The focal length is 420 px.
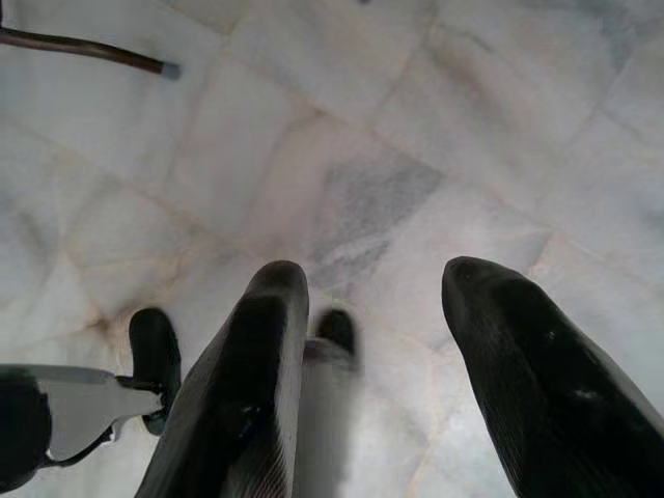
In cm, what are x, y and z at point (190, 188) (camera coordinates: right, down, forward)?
(-23.1, -9.6, 68.1)

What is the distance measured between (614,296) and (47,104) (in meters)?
0.975

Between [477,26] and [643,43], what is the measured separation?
24.4cm

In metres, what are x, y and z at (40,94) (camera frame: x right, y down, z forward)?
(-0.511, -0.268, 0.732)

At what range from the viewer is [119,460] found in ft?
2.214

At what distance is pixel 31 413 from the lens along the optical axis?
0.359 meters

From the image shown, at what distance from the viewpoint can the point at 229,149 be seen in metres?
0.678

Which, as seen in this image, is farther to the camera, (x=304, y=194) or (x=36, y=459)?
(x=304, y=194)

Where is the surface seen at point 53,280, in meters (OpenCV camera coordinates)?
(-0.466, 0.055, 0.698)

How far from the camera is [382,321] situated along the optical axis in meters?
0.642

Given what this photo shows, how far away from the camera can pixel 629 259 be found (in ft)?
2.020

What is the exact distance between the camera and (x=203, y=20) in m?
0.693

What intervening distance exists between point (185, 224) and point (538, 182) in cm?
55.6

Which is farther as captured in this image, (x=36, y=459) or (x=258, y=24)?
(x=258, y=24)

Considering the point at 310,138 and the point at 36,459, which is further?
the point at 310,138

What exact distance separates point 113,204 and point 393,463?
605 mm

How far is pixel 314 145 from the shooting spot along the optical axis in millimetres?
665

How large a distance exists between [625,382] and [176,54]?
0.778 m

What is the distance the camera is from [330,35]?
67.0cm

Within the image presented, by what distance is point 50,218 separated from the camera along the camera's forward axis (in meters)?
0.704

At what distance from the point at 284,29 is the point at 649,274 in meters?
0.674
